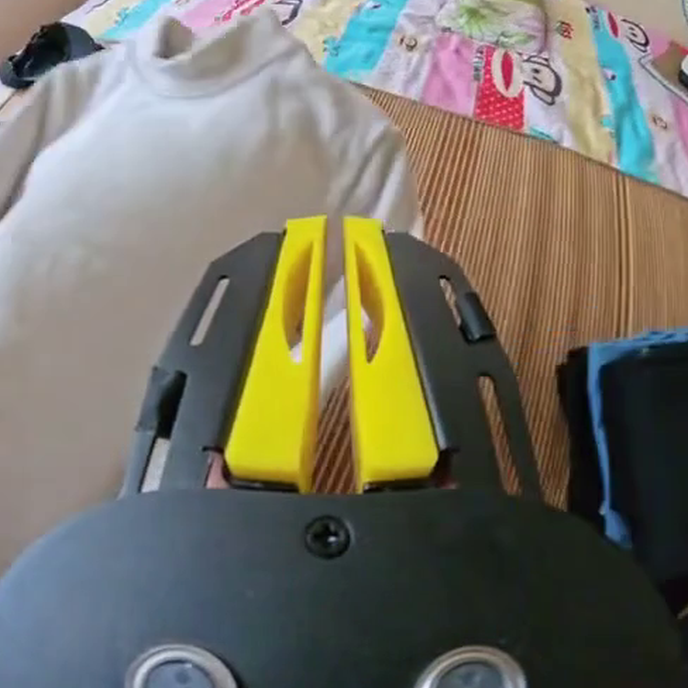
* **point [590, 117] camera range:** 65.9 cm
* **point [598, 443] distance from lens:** 43.6 cm
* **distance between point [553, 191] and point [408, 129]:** 28.6 cm
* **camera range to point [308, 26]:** 70.4 cm
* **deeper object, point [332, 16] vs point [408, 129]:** point [332, 16]
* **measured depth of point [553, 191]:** 60.0 cm
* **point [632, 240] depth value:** 57.8 cm
